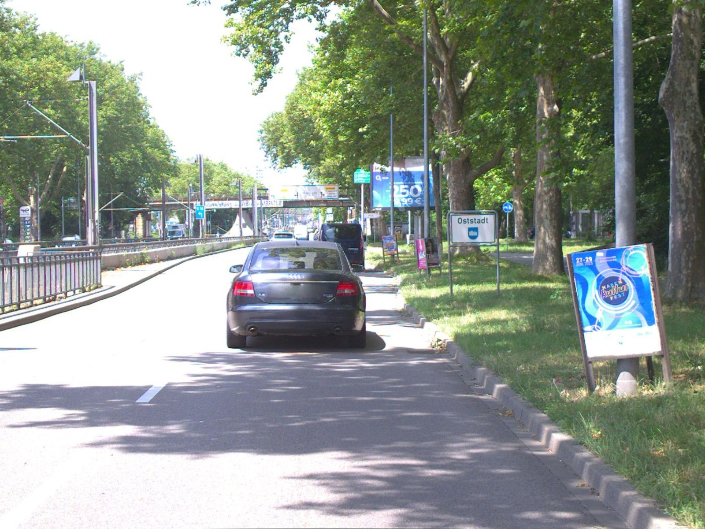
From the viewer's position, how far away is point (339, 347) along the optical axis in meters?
19.1

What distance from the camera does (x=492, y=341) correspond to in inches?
681

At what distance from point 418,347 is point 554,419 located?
8.21 metres

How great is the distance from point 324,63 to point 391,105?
4.54 m

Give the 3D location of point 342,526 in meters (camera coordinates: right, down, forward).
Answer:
(-0.05, 1.30, 7.56)

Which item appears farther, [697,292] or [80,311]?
[80,311]

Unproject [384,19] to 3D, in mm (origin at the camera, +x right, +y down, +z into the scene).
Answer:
(1273, -9888, 61246)

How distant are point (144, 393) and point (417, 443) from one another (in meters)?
3.80

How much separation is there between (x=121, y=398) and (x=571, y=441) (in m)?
4.60

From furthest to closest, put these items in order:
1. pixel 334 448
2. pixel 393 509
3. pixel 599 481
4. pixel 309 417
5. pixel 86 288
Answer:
1. pixel 86 288
2. pixel 309 417
3. pixel 334 448
4. pixel 599 481
5. pixel 393 509

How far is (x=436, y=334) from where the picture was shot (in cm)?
2183

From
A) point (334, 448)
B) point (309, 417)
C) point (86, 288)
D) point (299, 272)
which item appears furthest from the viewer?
point (86, 288)

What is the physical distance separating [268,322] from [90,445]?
27.4ft

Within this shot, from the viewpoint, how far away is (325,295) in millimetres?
18637

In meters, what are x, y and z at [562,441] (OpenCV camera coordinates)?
(1.47, 1.23, 10.64)

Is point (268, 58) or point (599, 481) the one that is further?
point (268, 58)

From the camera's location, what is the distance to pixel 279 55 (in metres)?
52.5

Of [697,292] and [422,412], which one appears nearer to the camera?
[422,412]

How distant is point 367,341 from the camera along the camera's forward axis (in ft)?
63.1

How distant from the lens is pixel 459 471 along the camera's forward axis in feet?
31.0

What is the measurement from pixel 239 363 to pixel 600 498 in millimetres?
8659

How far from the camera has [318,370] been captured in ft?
53.2

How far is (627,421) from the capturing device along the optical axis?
1042 centimetres
